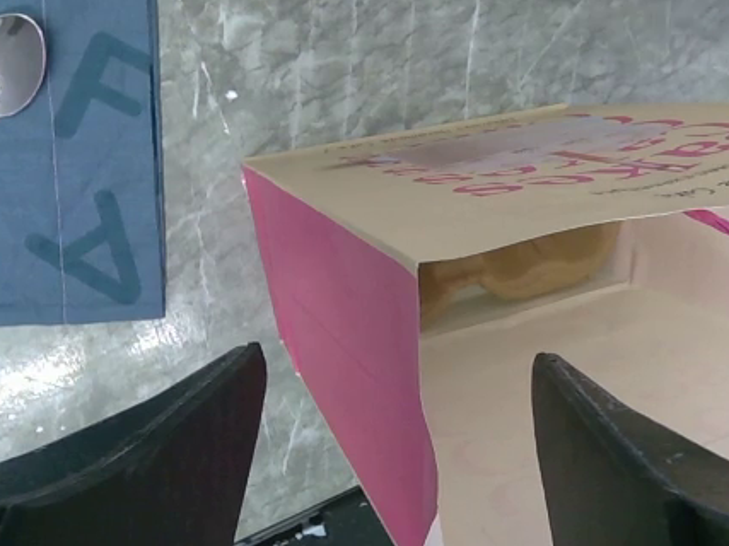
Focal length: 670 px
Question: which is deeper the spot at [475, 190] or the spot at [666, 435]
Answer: the spot at [475, 190]

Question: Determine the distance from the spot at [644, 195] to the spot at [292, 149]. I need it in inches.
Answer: about 10.0 in

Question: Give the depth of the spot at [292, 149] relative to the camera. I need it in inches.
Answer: about 15.1 in

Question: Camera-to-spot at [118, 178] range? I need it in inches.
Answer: about 14.1 in

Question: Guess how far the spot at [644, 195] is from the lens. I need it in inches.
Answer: about 6.3 in

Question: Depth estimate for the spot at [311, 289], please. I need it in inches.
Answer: about 9.9 in

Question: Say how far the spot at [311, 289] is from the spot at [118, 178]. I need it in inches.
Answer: about 6.4 in

